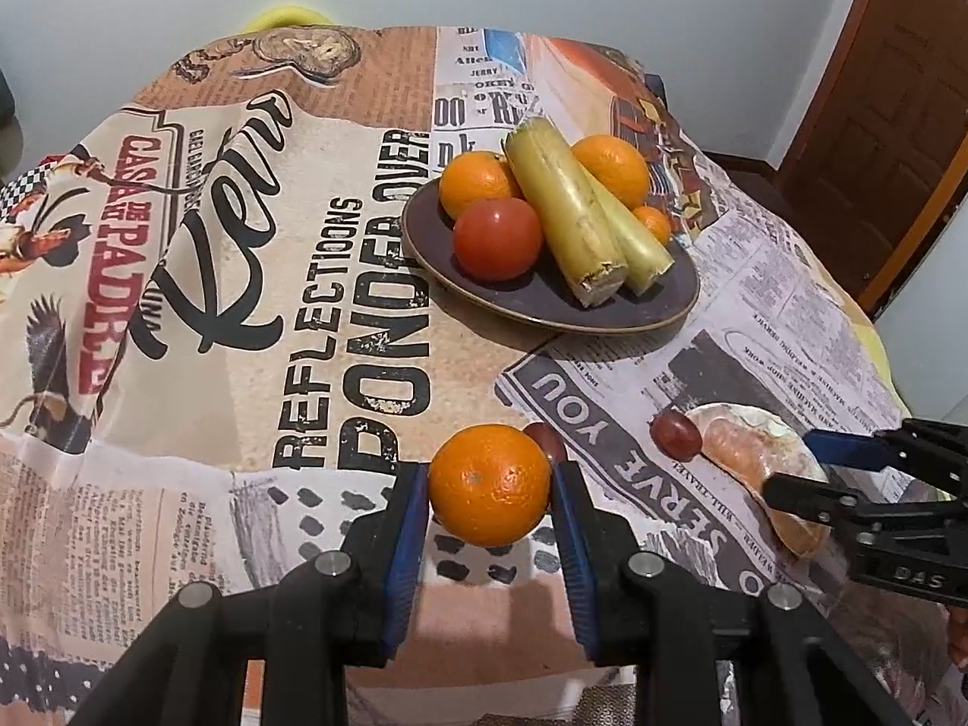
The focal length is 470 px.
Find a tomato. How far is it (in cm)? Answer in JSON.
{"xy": [497, 235], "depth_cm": 24.0}
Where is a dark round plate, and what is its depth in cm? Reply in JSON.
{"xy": [539, 297], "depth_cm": 26.3}
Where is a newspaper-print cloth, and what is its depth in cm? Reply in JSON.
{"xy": [189, 362], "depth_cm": 19.9}
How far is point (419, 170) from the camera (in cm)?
34.8
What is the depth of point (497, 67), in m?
0.471
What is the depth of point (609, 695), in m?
0.134
